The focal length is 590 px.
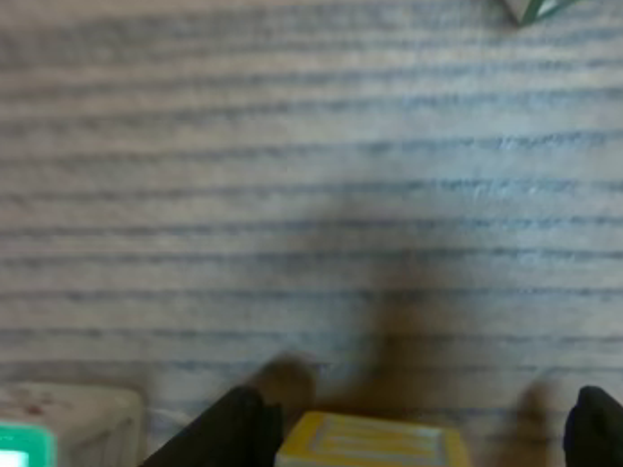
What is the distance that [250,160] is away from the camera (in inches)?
4.82

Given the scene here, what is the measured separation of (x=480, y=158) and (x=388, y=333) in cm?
3.9

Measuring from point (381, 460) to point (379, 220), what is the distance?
49 millimetres

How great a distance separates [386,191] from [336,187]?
0.010 m

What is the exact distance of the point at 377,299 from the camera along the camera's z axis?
11.6 cm

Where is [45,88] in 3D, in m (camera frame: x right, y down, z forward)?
(-0.055, -0.031, 0.131)

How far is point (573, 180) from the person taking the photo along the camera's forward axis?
111mm

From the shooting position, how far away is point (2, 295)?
0.422 ft

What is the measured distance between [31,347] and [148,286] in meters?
0.026

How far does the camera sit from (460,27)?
117 mm

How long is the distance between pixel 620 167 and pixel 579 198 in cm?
1.1

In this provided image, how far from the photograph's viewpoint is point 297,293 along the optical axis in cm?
11.8

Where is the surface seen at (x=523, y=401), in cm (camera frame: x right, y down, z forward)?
(4.1, 3.3, 10.9)

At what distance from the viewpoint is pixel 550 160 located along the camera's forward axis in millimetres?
112

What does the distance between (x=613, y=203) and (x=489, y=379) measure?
43 mm

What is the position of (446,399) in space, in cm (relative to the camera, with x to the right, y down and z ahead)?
(2.6, 3.2, 11.2)

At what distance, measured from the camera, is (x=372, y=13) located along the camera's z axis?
4.75 inches

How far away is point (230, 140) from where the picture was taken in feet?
0.405
